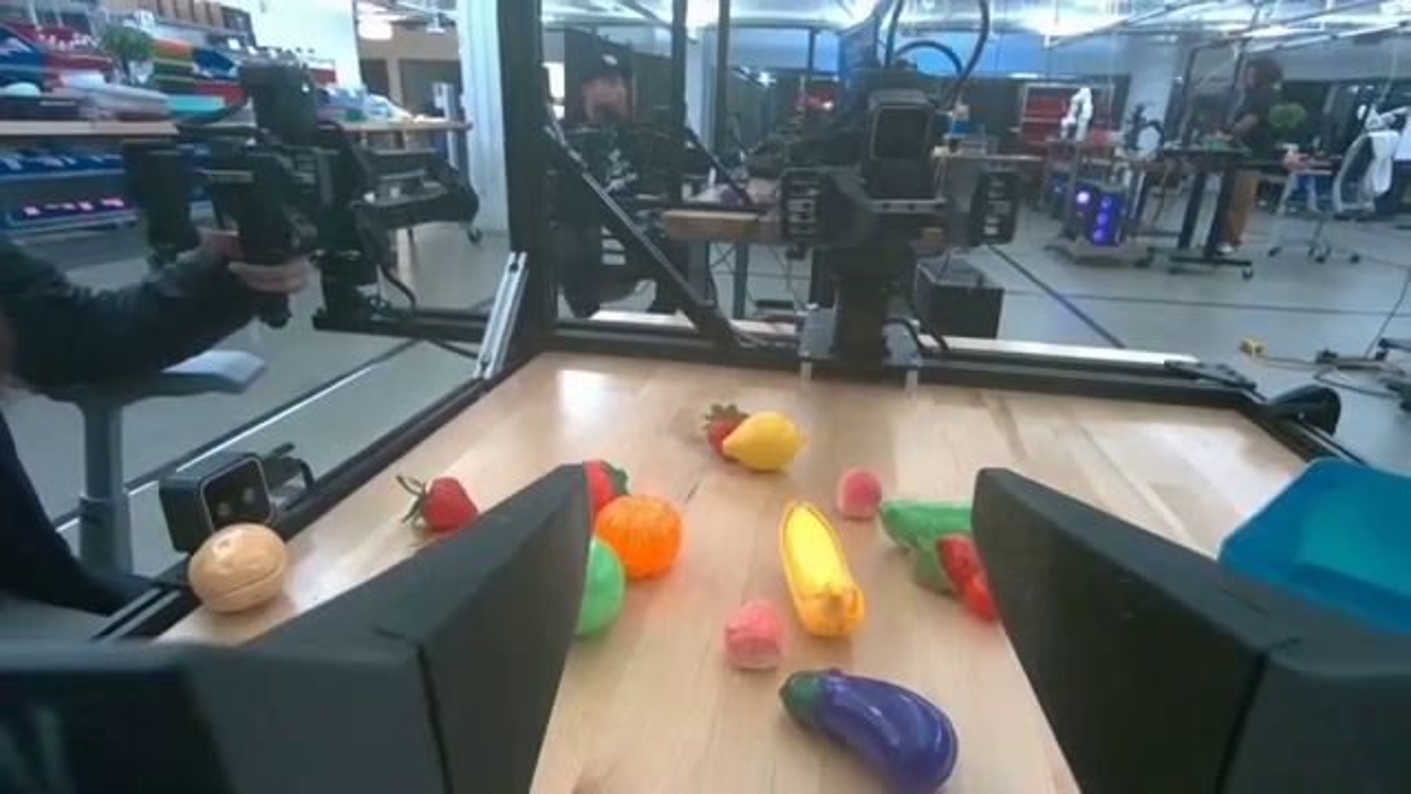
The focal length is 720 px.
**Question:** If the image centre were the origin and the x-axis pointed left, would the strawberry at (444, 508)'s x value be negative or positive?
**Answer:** positive

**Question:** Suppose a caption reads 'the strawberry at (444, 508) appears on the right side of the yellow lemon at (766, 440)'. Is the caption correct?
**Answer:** no

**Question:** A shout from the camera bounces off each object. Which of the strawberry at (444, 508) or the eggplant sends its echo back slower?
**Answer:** the strawberry

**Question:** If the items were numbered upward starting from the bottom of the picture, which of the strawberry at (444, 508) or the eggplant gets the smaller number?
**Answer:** the eggplant

